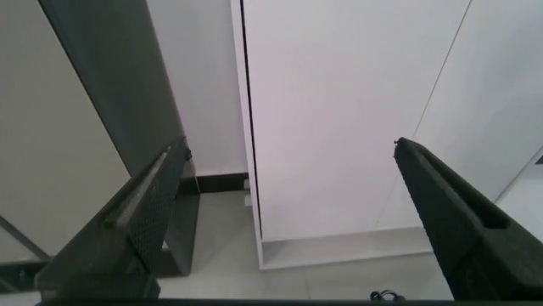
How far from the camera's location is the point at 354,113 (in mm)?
297

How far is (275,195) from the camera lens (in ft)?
1.235

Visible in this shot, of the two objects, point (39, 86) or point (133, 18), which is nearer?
point (39, 86)

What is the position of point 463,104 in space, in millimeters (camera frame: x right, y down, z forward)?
(222, -59, 316)

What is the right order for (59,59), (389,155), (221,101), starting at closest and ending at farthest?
1. (59,59)
2. (389,155)
3. (221,101)

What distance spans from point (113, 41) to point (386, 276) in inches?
22.31

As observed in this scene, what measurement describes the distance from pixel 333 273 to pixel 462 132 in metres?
0.331

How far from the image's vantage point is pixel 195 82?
483 mm

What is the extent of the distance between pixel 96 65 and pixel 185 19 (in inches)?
8.06

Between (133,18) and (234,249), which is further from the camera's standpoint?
(234,249)

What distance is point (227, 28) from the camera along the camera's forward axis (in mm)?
435

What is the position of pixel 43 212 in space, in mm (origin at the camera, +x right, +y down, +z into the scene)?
(-298, 73, 361)

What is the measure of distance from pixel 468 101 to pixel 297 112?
0.658 feet

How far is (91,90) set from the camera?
0.857 ft

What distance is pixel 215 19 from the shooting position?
0.424m

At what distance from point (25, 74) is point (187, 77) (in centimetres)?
24.8

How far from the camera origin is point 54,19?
0.222 meters

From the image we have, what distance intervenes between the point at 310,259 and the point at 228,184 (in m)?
0.246

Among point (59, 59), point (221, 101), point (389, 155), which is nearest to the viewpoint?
point (59, 59)

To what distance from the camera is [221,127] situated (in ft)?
1.797

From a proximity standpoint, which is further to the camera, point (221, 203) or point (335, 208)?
point (221, 203)

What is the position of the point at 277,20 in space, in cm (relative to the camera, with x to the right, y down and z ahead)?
(0.5, -11.2, 23.0)

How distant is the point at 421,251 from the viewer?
53.4 centimetres
